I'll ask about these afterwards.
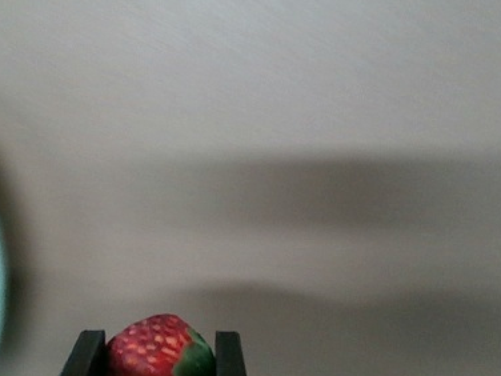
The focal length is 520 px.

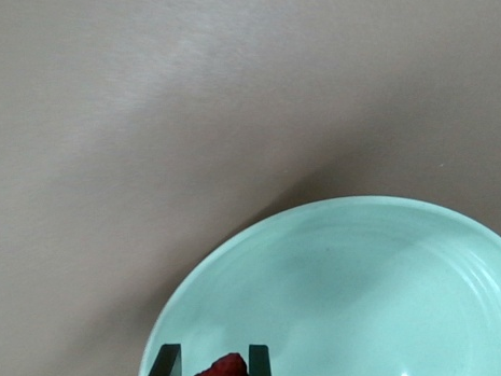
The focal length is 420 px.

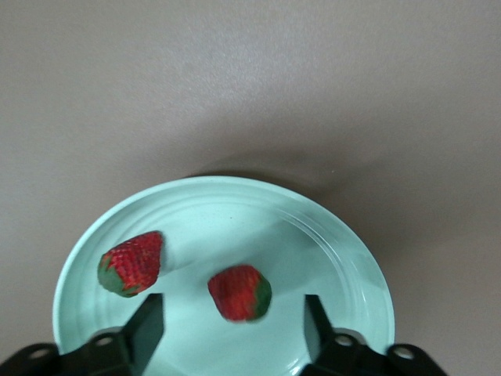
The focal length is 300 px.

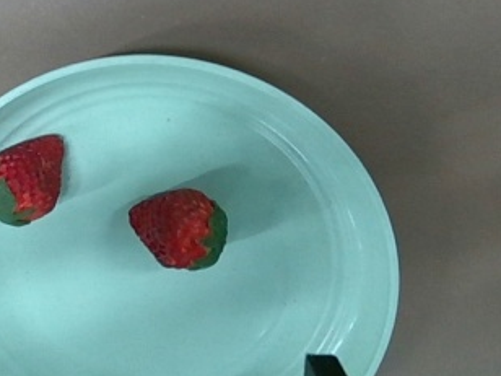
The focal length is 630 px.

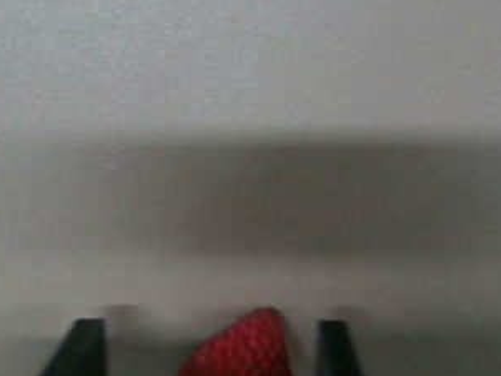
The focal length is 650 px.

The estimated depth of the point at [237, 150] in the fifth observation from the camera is 6.5 in.
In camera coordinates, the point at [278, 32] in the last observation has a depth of 6.3 in.
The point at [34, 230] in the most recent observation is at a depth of 6.7 in.
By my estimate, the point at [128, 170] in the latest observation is 6.6 in from the camera.
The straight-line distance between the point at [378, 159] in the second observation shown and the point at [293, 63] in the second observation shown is 2.3 in.
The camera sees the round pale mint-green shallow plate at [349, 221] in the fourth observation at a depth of 10.4 in.
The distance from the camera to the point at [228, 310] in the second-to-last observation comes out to 11.2 in.
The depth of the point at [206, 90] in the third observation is 6.5 in.
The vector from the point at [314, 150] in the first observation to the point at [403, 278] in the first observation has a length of 2.5 in.
